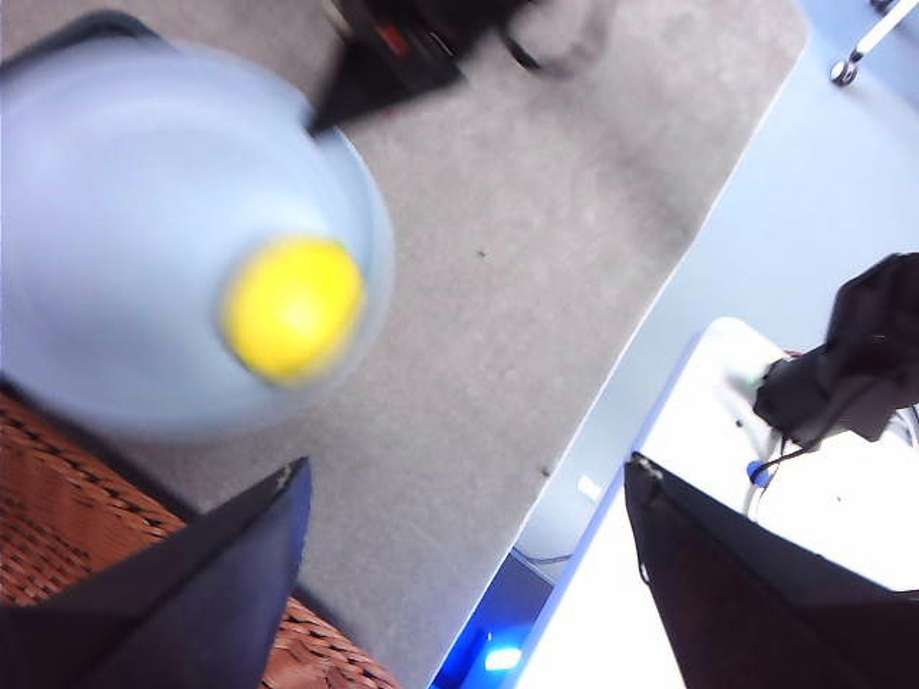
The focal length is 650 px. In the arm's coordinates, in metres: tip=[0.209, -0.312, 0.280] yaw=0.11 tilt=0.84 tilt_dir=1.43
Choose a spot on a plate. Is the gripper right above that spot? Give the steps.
Plate: pixel (101, 259)
Spot straight below the gripper: (345, 595)
Gap right in the image ~ -0.130 m
Gap up in the image ~ 0.132 m
Image right, in the arm's axes = (cos(yaw), sin(yaw)) = (cos(0.11), sin(0.11)) = (0.994, 0.110)
Image up, in the arm's axes = (-sin(yaw), cos(yaw)) = (-0.110, 0.994)
Move = gap right * image right + gap up * image up = -0.130 * (0.994, 0.110) + 0.132 * (-0.110, 0.994) = (-0.144, 0.117) m
Goal = tip + move = (0.209, -0.312) + (-0.144, 0.117) = (0.065, -0.195) m
Distance to move = sqrt((-0.144)**2 + 0.117**2) = 0.186 m
Lined up (within 0.02 m)? 0.186 >= 0.02, so no
